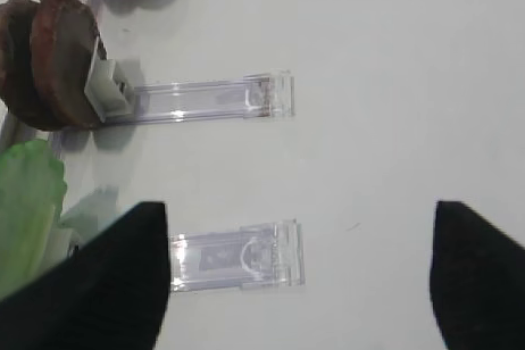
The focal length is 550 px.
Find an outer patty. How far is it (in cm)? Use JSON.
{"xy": [8, 72], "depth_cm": 33.8}
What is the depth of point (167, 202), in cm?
36.4
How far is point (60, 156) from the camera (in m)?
0.394
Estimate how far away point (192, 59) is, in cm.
44.1
